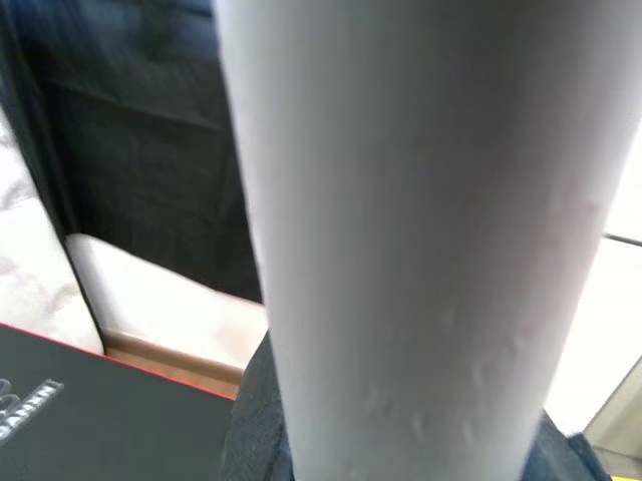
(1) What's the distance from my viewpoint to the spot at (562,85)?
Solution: 62 mm
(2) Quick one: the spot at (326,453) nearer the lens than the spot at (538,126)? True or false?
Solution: false
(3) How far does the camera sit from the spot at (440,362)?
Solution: 74 mm
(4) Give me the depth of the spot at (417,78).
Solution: 63 mm
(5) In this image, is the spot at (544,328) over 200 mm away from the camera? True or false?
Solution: false
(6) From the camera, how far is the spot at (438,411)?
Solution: 77 mm
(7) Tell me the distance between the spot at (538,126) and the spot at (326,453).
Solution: 74 mm
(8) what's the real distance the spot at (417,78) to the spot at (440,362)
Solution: 49 mm
